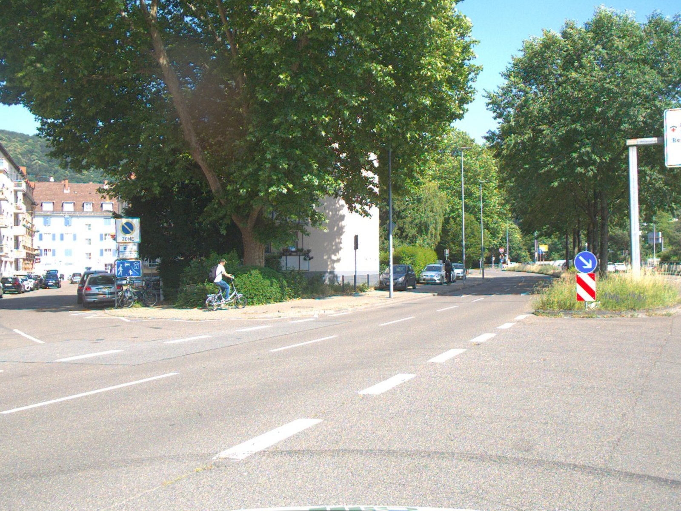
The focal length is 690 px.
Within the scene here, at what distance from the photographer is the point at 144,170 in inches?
1175

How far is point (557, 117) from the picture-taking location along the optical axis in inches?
1328

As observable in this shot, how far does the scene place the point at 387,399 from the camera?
7.79m

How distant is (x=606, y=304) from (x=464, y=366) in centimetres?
1132

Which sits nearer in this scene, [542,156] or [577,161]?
[577,161]

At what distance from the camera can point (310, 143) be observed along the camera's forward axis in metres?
26.6

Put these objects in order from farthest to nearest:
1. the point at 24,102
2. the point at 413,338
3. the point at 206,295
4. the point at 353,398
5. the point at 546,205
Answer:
the point at 546,205
the point at 24,102
the point at 206,295
the point at 413,338
the point at 353,398

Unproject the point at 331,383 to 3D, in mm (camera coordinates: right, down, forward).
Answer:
(-120, 1568, 8812)

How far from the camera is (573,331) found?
1490cm

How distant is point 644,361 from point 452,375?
322cm

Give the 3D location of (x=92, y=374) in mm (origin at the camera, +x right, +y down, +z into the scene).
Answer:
(-3709, 1699, 10225)

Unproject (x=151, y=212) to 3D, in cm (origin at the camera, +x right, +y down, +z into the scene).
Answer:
(-915, -199, 3304)

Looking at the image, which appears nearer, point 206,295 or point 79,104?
point 206,295

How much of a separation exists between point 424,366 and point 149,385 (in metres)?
3.92

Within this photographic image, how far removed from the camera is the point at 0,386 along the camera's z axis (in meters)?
9.47

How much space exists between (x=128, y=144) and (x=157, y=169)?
155 cm

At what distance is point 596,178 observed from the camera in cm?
3201

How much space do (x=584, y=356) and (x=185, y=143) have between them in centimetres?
2071

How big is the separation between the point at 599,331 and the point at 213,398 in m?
9.52

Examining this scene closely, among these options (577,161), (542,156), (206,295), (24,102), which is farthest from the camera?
(542,156)

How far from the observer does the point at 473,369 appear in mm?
9730

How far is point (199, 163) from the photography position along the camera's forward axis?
2846cm

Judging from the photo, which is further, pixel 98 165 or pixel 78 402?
pixel 98 165
